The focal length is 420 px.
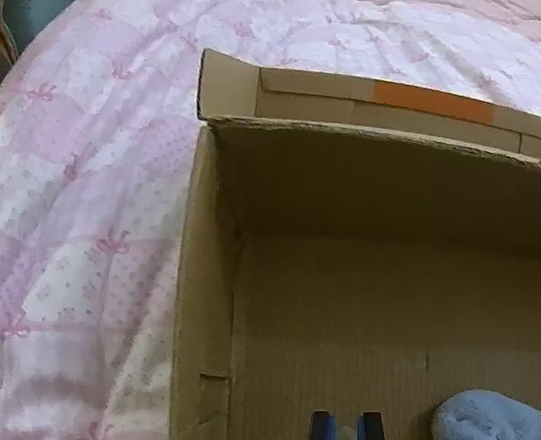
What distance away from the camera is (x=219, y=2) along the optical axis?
1.752ft

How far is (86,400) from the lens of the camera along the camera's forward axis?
0.712 ft

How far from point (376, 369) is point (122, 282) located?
0.546ft

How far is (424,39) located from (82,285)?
21.74 inches

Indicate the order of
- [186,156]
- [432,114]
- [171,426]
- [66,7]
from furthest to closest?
[66,7], [186,156], [432,114], [171,426]

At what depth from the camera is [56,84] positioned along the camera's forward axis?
322 mm

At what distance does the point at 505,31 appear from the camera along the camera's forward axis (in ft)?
2.341

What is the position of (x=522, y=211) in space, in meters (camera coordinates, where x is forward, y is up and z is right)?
(0.170, 0.009, 0.114)

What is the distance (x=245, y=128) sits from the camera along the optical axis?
141mm

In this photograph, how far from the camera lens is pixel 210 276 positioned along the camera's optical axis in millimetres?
156

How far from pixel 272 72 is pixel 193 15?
25.9 centimetres

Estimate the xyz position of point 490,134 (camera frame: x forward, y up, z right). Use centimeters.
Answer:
(30.5, 7.6, 17.2)

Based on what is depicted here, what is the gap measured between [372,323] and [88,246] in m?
0.193

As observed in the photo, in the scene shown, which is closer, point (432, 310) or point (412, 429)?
point (412, 429)

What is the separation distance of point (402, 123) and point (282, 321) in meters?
0.184

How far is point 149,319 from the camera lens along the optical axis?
24.6 centimetres

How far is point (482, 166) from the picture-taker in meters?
0.143

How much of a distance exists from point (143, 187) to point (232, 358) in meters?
0.160

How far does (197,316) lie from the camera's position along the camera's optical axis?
0.448 ft

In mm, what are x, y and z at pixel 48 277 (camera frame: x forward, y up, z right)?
(254, -30, -150)

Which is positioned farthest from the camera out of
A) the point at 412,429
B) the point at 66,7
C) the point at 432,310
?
the point at 66,7

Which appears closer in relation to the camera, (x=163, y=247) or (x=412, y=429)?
(x=412, y=429)
